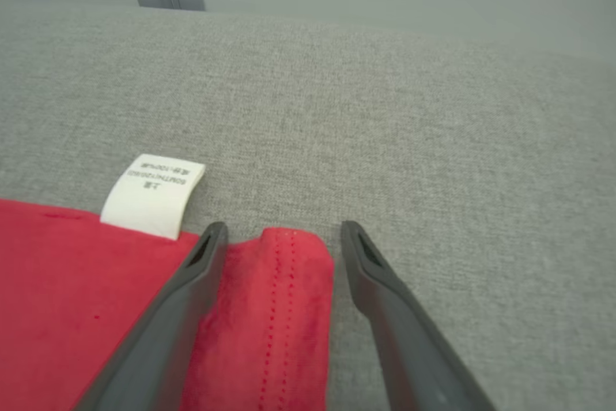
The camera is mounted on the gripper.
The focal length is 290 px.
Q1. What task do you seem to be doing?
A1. I seem to be reaching for the edge of a piece of cloth, perhaps to grip or fold it.

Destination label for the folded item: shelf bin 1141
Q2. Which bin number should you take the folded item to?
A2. Bin 1141.

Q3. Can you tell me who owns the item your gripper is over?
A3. I can't tell that from the photo.

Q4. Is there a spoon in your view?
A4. No, there isn't.

